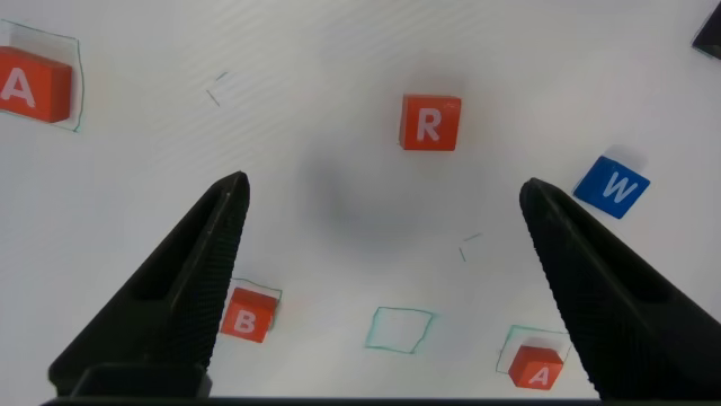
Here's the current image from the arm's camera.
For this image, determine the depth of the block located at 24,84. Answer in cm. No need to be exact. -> ~18 cm
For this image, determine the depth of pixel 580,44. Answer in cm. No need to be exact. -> ~20 cm
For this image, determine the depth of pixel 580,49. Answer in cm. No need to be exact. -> ~20 cm
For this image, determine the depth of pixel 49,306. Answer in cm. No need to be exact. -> ~24 cm
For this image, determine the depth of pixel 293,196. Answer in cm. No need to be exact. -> ~23 cm
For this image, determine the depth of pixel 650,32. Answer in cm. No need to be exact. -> ~20 cm
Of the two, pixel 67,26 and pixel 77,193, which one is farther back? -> pixel 77,193
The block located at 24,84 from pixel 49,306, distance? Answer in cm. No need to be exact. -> ~15 cm
